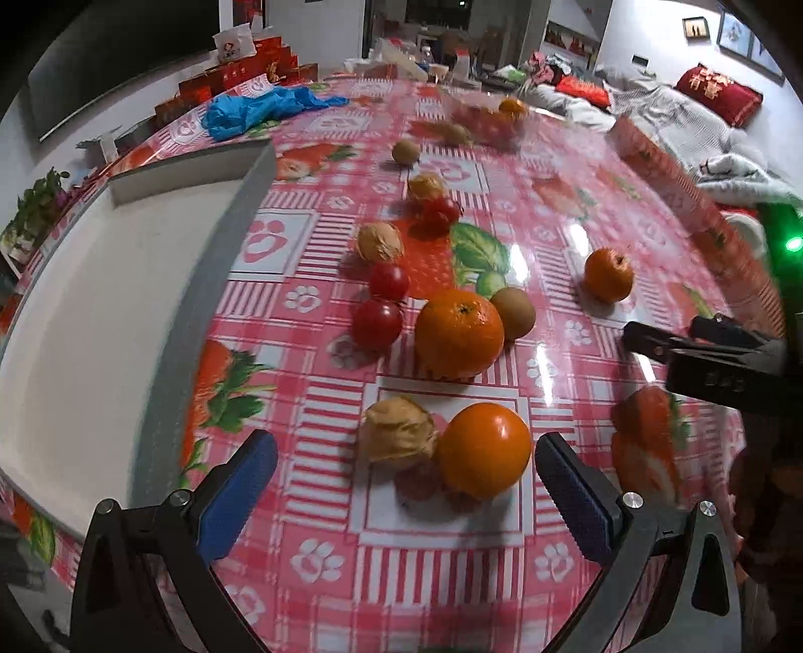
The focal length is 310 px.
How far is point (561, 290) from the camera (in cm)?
18.1
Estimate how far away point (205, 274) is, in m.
0.130
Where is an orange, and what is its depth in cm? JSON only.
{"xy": [483, 452], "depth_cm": 9.5}
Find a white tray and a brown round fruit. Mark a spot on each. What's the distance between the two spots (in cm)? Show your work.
White tray: at (140, 327), depth ≈ 13.5 cm
Brown round fruit: at (514, 307), depth ≈ 14.3 cm
Offset across the image ≈ 21.1 cm
Depth offset = 14.3 - 13.5 = 0.8 cm
Distance = √(offset across the image² + depth offset²) = √(21.1² + 0.8²) = 21.1 cm
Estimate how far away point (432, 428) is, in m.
0.110
